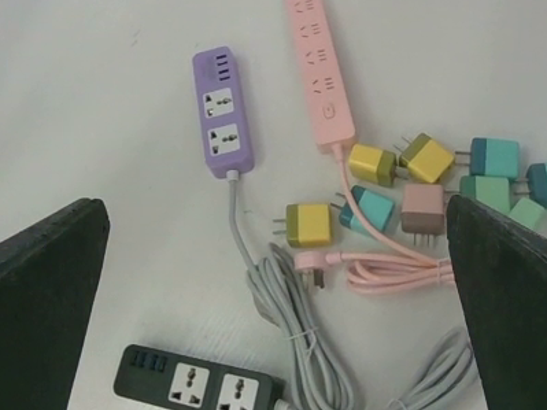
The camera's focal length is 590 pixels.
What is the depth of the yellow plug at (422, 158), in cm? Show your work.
Physical size ≈ 4.7 cm
Edges: (406, 147), (444, 173)
Apparent size = sqrt((444 - 406)^2 + (173 - 147)^2) = 46 px
Depth = focal length * physical size / apparent size = 590 * 4.7 / 46 = 60.3 cm
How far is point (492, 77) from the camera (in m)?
0.662
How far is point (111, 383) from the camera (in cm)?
59.6
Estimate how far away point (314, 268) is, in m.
0.578
